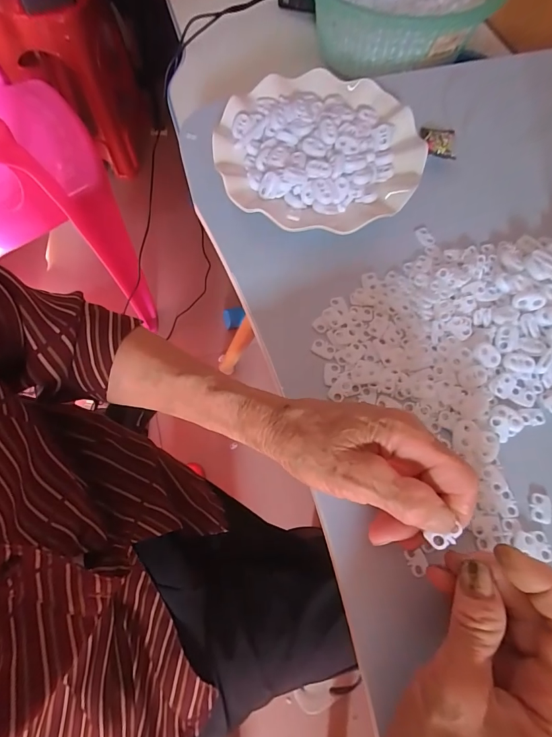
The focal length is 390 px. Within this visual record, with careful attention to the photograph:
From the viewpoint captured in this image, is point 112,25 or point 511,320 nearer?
point 511,320

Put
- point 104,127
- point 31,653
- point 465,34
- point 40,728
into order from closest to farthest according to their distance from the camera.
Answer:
point 31,653 < point 40,728 < point 465,34 < point 104,127

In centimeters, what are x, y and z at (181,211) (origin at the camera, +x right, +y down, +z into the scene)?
(-30.5, -49.6, 121.7)

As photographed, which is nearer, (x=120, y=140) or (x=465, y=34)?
(x=465, y=34)

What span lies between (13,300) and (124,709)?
32.8 centimetres

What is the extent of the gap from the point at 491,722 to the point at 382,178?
358 mm

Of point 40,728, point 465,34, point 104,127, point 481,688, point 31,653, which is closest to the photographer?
point 481,688

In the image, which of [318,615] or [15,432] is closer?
[15,432]

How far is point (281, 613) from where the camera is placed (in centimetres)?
35.4

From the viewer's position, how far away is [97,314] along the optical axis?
302 mm

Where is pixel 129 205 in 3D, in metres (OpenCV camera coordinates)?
(-0.561, -0.618, 1.439)

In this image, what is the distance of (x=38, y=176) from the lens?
0.607m

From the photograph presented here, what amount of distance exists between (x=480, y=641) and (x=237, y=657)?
23.2 centimetres

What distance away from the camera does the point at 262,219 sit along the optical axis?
1.619 ft

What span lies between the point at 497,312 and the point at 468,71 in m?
0.268

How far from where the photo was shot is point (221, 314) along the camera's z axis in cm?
109.3

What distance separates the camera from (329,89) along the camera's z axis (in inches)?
14.71

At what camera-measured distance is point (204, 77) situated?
0.602 meters

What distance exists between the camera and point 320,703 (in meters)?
0.755

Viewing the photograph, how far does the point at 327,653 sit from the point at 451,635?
0.224m

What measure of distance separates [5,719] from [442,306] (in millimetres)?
411

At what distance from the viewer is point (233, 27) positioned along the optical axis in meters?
0.566

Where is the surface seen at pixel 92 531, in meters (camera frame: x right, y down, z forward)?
(-0.147, 0.130, 0.295)
